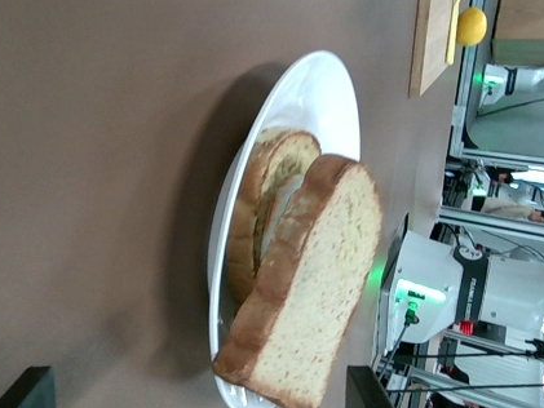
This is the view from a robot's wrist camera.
Hey, is the white plate at (x=313, y=98) off to the left of your fingertips?
=> No
quick one: does the slice have to move left or right to line up with the gripper?
=> Left
Would going 6 centimeters forward take the gripper's fingertips beyond the slice?
=> No
